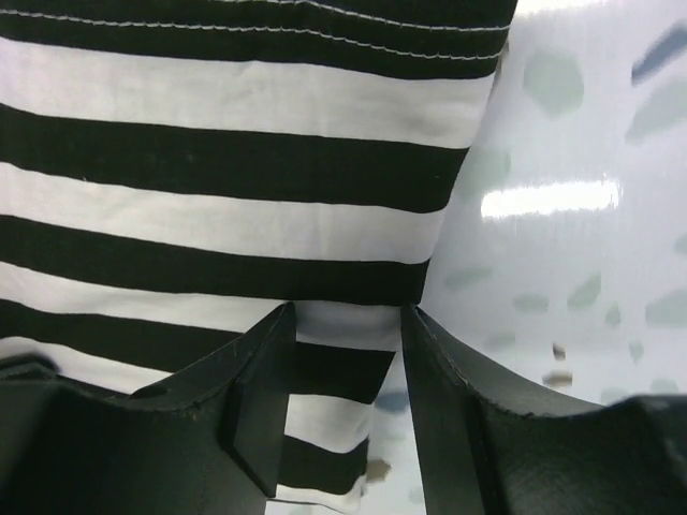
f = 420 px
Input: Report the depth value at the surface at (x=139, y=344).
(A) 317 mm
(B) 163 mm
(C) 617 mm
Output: (B) 163 mm
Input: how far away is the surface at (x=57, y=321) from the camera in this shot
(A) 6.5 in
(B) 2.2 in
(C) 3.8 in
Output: (A) 6.5 in
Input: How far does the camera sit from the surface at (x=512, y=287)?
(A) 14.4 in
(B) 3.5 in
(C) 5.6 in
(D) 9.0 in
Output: (C) 5.6 in
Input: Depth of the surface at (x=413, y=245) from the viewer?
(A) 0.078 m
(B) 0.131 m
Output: (B) 0.131 m
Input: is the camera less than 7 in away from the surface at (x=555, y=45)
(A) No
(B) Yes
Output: (B) Yes
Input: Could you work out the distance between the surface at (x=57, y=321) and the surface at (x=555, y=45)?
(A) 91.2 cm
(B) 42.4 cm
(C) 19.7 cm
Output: (C) 19.7 cm
